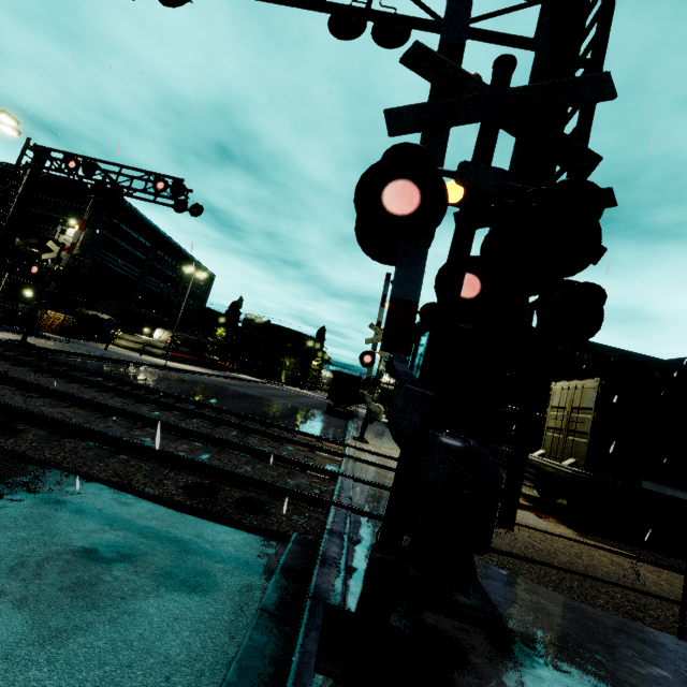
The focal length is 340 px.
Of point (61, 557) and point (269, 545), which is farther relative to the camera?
point (269, 545)

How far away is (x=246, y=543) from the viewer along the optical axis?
416 cm

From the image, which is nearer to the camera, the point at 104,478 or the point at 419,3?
the point at 104,478

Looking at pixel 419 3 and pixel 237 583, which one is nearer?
pixel 237 583

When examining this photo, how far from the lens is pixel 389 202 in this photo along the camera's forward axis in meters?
2.77

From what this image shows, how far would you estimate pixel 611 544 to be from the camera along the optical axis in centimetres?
873

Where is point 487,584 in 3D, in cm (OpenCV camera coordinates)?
(179, 299, 426)

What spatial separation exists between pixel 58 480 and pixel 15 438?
1586 mm

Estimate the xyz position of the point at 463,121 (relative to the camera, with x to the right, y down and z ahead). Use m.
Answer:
(1.03, -1.91, 2.96)

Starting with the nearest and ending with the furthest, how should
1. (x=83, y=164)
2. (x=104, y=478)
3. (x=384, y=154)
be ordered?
(x=384, y=154) < (x=104, y=478) < (x=83, y=164)

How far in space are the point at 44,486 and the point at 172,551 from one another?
78.0 inches

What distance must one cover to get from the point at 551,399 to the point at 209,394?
16139mm

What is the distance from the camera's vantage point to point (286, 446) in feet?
32.9

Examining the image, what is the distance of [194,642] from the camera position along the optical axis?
8.37 feet

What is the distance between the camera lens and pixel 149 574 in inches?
124

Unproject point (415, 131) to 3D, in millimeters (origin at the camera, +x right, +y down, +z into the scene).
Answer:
(628, -1838, 2979)

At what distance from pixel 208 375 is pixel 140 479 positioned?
31841mm

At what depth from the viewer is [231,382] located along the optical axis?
34281 mm

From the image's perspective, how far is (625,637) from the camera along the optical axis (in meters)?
3.90

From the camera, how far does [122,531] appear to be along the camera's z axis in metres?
3.70

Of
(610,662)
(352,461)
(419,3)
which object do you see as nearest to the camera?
(610,662)

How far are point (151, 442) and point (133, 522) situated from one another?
10.4 ft

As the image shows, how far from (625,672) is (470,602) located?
1.44 m
